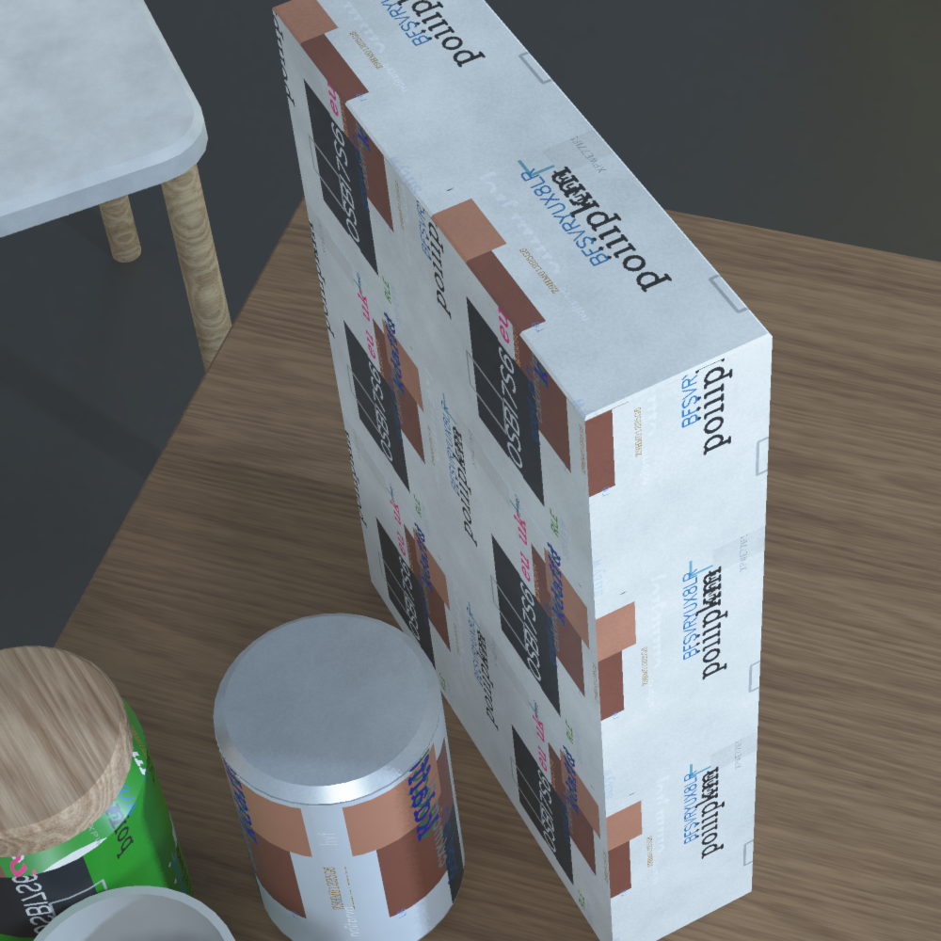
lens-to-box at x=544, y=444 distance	0.64m
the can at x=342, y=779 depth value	0.74m
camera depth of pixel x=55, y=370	2.17m
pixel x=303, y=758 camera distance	0.75m
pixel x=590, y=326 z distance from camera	0.62m
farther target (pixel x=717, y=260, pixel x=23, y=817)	pixel x=717, y=260
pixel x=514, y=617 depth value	0.75m
